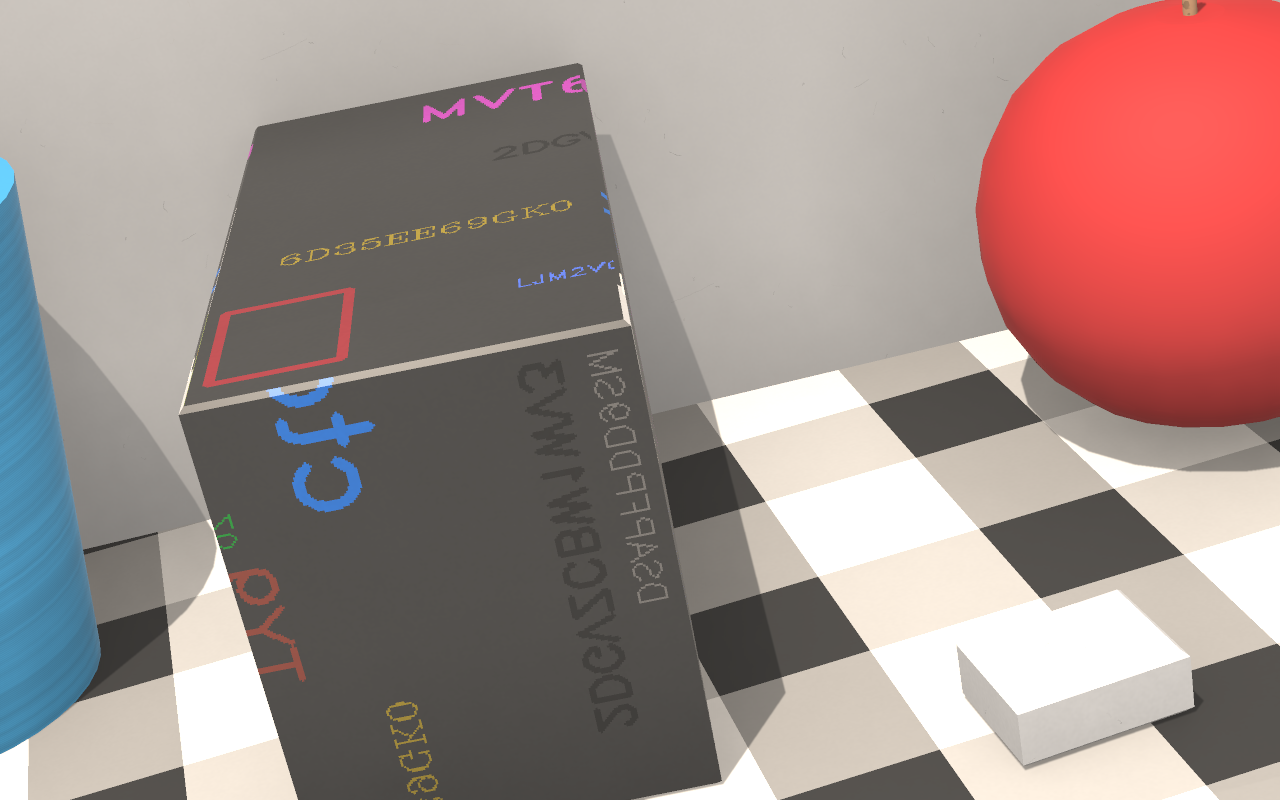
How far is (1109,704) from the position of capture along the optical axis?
0.312 m

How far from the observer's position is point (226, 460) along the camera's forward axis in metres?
0.292

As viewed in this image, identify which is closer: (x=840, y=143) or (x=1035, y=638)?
(x=1035, y=638)

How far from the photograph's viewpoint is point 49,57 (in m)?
0.388

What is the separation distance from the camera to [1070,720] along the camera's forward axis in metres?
0.311

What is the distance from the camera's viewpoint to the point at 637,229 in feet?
1.381

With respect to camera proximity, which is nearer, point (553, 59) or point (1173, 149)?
point (1173, 149)

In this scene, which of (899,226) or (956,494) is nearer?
(956,494)

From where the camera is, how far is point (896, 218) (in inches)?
16.89

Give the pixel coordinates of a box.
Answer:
(445, 458)

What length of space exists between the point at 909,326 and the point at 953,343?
0.011m

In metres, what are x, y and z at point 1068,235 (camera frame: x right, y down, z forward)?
(0.073, -0.028, 0.360)

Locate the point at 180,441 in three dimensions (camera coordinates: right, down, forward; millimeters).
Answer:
(-92, 8, 424)

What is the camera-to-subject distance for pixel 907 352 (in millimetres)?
442

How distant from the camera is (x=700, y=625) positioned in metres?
0.363

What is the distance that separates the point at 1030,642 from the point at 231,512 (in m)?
0.121

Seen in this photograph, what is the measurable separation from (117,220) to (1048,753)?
0.203 metres

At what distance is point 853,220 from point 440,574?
0.157m
